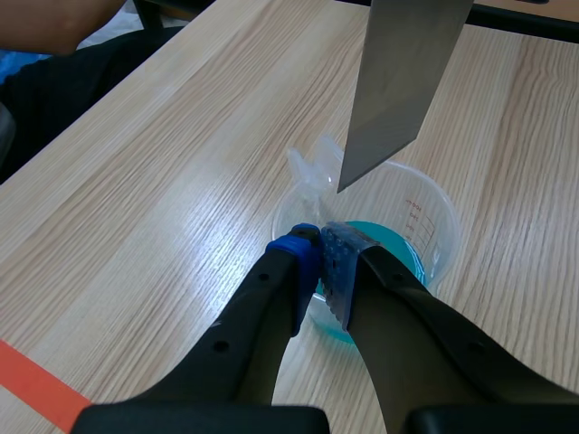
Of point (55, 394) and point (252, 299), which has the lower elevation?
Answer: It's point (55, 394).
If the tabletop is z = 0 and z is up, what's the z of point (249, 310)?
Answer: Its height is 17.1 centimeters.
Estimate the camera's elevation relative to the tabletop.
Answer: The camera is at 24.2 centimeters.
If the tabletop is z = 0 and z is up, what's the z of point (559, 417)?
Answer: Its height is 19.1 centimeters.
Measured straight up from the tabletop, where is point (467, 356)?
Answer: It's 17.7 centimeters up.
